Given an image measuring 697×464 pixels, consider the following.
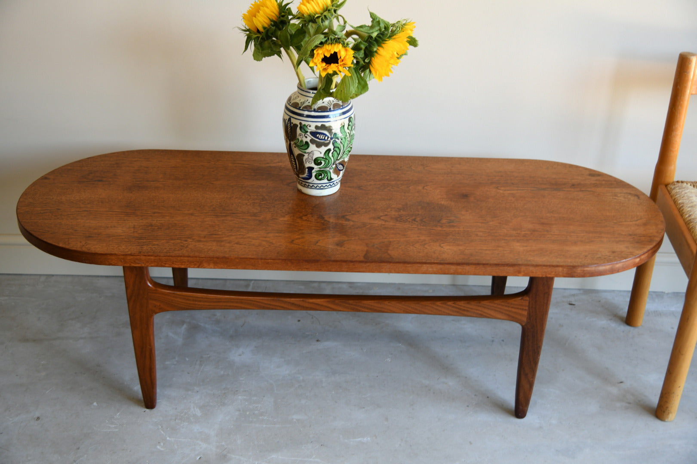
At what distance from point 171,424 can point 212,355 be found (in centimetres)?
28

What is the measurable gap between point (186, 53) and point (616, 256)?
4.57 ft

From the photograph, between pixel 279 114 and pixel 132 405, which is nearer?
pixel 132 405

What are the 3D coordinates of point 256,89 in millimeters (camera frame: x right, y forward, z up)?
(-301, 1862, 466)

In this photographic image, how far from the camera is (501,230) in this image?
4.58 feet

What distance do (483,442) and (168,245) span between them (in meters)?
0.96

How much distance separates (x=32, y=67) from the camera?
185 centimetres

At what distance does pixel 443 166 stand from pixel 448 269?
1.82 feet

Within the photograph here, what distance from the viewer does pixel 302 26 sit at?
1366 millimetres

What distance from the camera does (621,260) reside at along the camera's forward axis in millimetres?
1269

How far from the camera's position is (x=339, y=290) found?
83.5 inches

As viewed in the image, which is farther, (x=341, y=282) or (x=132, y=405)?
(x=341, y=282)

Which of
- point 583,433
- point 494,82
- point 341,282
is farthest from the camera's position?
point 341,282

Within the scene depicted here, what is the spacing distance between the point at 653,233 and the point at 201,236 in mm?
1086

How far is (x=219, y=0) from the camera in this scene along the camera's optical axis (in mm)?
1741

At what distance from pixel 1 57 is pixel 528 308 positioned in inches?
70.6

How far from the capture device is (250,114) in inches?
75.0

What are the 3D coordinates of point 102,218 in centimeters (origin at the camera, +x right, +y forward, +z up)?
(-61, 140, 3)

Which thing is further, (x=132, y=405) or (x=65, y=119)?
(x=65, y=119)

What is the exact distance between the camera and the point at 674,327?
194 cm

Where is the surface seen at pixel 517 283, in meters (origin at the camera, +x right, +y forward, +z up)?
(0.64, 2.16, -0.20)

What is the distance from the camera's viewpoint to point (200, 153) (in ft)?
5.85

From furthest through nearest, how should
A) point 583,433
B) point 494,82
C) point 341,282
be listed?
point 341,282, point 494,82, point 583,433
